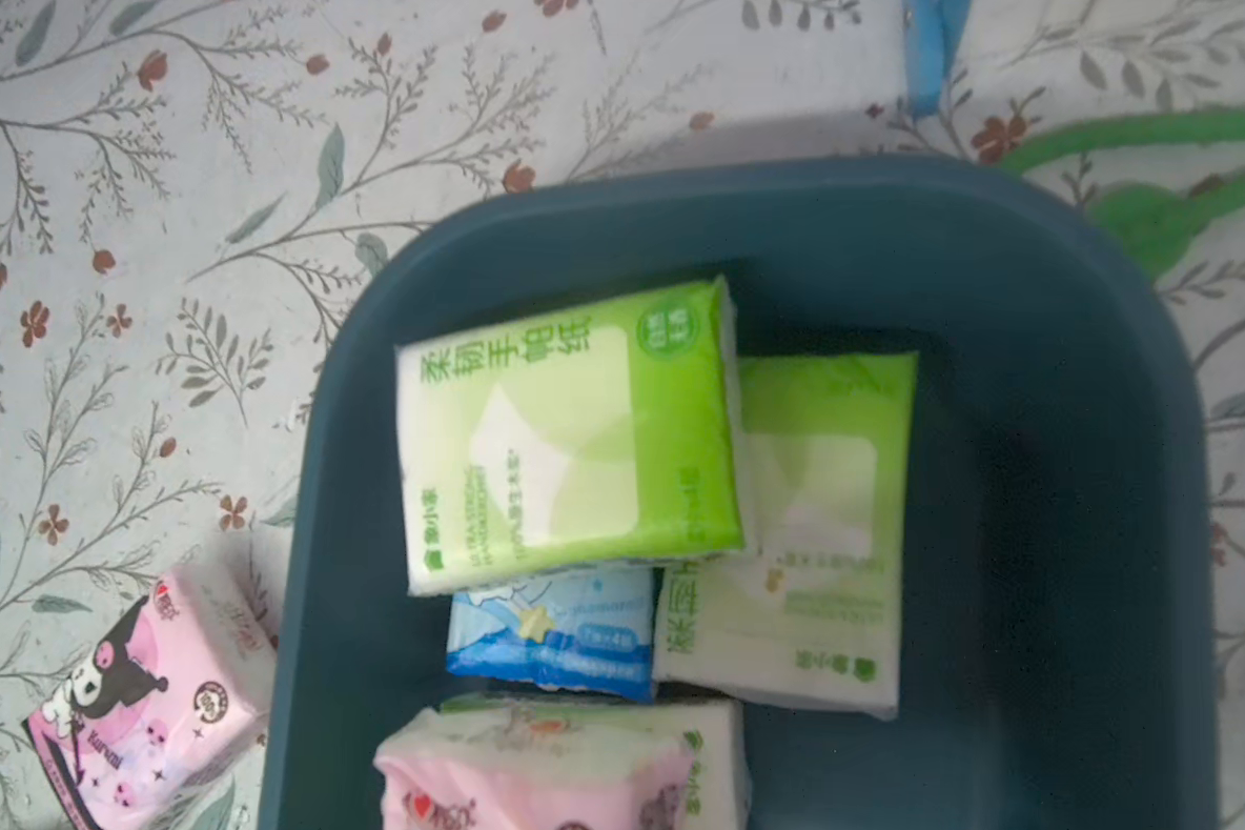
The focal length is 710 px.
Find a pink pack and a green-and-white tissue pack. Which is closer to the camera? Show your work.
Pink pack: pixel (151, 716), depth: about 20.4 cm
Green-and-white tissue pack: pixel (565, 413), depth: about 14.1 cm
Compare the depths: 14.1 < 20.4
Closer to the camera: green-and-white tissue pack
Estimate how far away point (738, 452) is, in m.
0.138
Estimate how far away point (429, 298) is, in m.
0.155
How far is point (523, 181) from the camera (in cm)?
22.4
